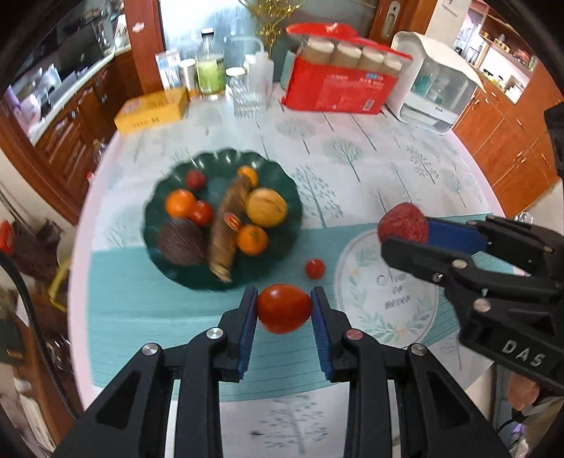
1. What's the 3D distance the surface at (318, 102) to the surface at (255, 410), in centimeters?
60.1
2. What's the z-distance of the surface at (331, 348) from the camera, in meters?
0.072
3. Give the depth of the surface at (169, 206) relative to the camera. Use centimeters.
28.1
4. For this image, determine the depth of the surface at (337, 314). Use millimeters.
93
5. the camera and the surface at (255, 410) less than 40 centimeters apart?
yes
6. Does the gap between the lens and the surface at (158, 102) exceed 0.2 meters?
yes
